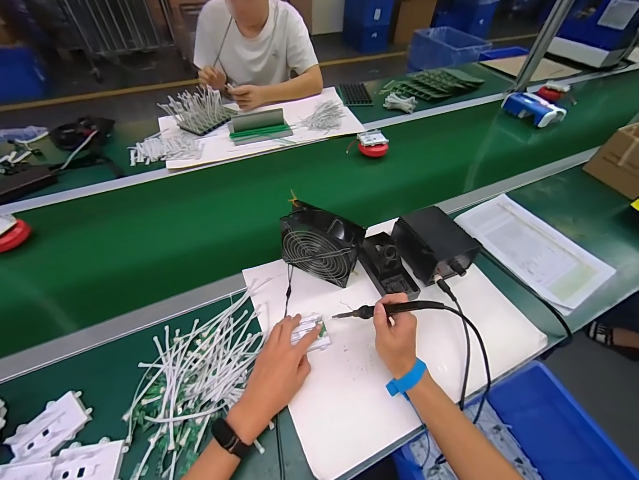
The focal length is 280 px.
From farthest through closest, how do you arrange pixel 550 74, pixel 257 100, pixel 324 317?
pixel 550 74 → pixel 257 100 → pixel 324 317

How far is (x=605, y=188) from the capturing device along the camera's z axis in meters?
0.756

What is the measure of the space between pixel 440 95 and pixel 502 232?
2.276 ft

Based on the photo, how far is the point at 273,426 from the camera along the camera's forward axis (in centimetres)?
41.0

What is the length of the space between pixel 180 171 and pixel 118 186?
16.1 cm

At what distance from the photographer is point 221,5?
3.144 feet

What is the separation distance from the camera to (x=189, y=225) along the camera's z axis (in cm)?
94.1

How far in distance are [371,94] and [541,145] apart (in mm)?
659

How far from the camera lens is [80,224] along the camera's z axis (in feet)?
2.351

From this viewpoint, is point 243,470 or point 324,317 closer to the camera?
point 243,470

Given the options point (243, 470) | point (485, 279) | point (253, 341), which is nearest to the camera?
point (243, 470)

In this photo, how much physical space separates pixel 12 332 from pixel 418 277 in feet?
4.032

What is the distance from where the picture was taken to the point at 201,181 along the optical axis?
908 millimetres

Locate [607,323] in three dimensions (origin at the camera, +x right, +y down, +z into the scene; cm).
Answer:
(117.8, 34.2, 112.9)

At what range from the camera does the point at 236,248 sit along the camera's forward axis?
1.049 metres

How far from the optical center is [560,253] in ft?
2.092

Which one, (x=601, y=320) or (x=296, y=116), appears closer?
(x=296, y=116)

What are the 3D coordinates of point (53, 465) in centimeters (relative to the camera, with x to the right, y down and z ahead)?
(-35.5, 30.1, 36.8)

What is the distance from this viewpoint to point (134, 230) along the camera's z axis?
0.830m

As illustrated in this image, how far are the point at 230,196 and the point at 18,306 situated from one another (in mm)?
751

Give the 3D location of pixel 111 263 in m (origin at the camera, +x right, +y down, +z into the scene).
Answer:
(-0.614, 0.069, 0.816)

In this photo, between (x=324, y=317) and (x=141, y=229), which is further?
(x=141, y=229)

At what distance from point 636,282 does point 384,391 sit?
592 mm
